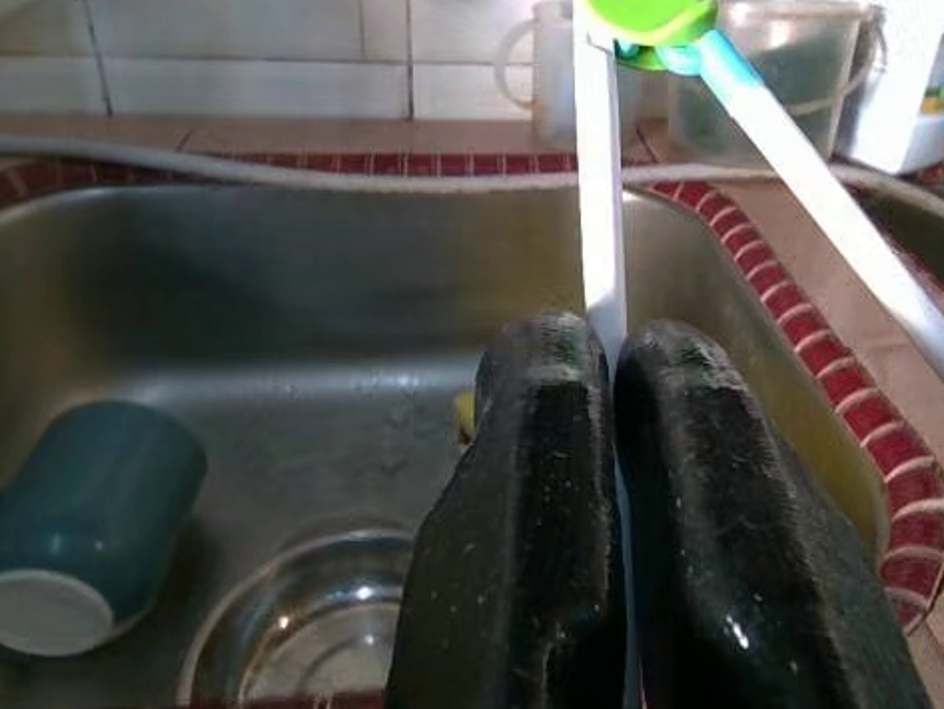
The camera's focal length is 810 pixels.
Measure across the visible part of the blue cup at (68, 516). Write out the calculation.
Real size ≈ 8.3 cm
Opposite edges: (20, 472), (156, 596)
Size in the image = √((156 − 20)² + (596 − 472)²) = 184 px
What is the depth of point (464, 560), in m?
0.061
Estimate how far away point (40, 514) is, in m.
0.341
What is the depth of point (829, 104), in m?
0.452
